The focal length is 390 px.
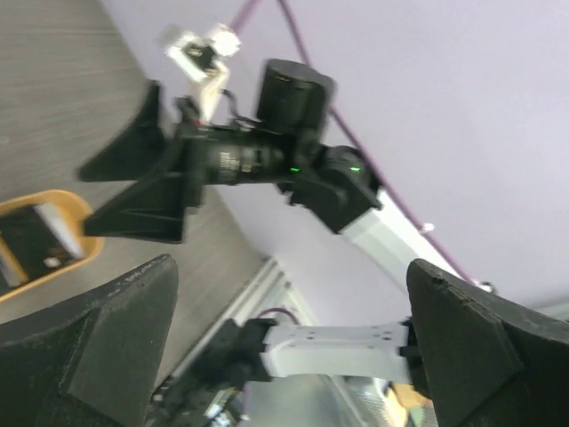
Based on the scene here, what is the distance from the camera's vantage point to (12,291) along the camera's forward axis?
43.3cm

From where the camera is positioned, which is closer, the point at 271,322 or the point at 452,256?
the point at 271,322

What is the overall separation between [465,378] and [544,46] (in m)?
0.609

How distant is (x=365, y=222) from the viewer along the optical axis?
0.371m

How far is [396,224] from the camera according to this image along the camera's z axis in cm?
37.3

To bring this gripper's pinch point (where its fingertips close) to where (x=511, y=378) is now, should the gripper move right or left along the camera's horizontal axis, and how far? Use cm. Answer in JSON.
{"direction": "right", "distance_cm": 4.3}

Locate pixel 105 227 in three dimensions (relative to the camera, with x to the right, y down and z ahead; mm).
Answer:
(-143, 11, 311)

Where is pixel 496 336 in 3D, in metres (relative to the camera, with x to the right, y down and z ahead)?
(0.045, 0.026, 0.079)

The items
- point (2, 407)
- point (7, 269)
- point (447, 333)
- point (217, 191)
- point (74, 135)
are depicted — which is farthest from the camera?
point (217, 191)

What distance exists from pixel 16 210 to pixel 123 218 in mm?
258

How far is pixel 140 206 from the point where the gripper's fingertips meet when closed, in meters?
0.202

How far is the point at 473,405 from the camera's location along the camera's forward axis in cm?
9.0

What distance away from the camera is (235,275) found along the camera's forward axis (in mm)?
768

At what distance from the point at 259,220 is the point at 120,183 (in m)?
0.309

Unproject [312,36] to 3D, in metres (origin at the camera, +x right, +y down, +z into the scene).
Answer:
(0.048, -0.298, 0.648)

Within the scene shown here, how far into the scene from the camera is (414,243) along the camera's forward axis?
381 millimetres

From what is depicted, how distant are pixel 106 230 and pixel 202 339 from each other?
390 millimetres

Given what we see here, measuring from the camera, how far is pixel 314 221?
80.7cm

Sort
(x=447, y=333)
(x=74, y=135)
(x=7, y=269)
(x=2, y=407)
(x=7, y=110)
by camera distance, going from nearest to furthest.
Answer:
(x=2, y=407) < (x=447, y=333) < (x=7, y=269) < (x=7, y=110) < (x=74, y=135)

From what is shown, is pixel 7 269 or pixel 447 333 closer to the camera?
pixel 447 333

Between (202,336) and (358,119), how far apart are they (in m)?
0.461

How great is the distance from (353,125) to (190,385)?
505 mm

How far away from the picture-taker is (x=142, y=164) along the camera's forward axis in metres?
0.395

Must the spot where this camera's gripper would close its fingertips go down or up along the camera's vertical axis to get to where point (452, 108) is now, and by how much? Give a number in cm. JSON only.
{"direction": "up", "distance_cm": 18.9}

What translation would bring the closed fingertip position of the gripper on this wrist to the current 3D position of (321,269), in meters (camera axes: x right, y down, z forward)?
(0.080, 0.106, 0.702)

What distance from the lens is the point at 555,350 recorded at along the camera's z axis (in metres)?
0.061

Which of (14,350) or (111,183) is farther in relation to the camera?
(111,183)
